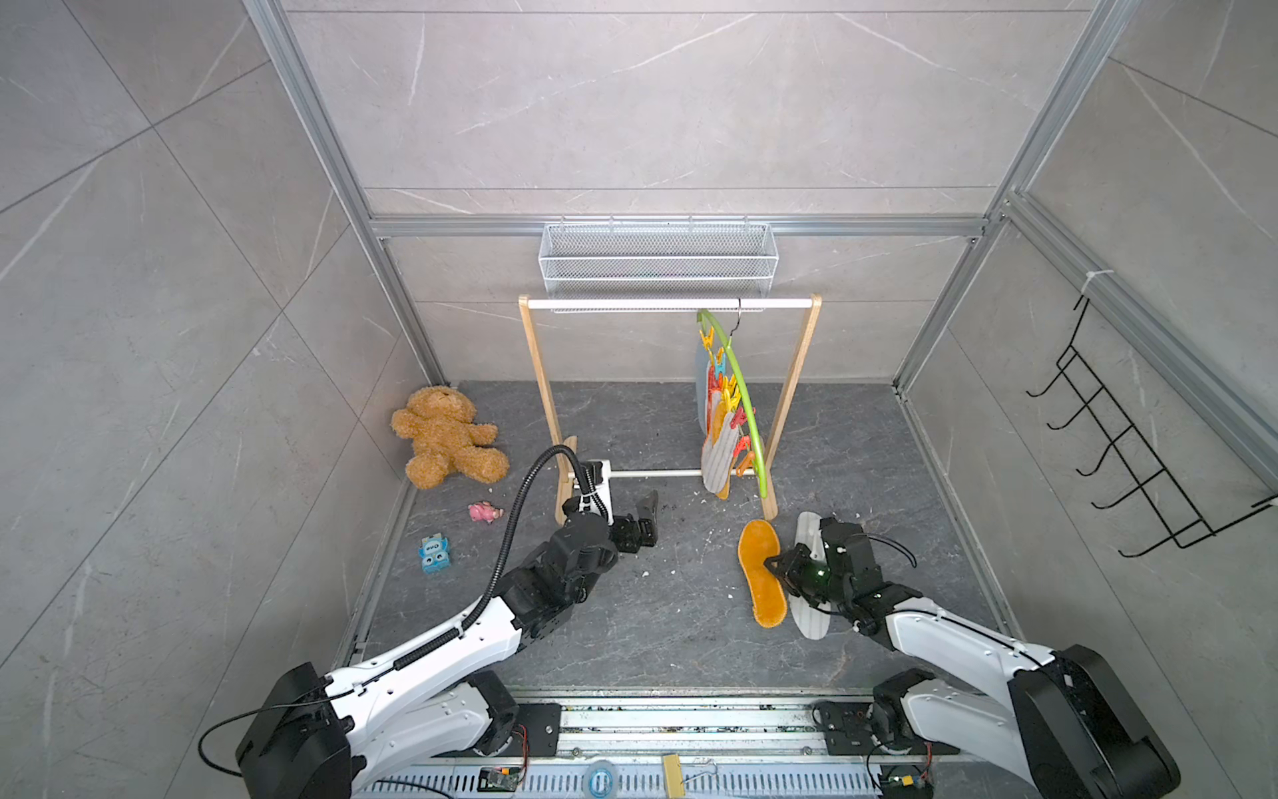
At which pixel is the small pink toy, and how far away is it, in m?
(482, 511), 0.965 m
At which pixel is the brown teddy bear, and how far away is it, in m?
(453, 443), 1.025 m
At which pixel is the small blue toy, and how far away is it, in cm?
(435, 548), 92.8 cm
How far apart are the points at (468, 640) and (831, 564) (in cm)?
50.5
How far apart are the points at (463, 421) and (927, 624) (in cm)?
94.9
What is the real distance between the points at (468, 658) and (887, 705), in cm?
55.7
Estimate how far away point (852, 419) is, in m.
1.17
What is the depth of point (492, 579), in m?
0.54
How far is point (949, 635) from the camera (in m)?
0.54
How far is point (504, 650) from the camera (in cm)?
53.8
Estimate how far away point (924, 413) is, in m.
1.21
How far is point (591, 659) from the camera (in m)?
0.82
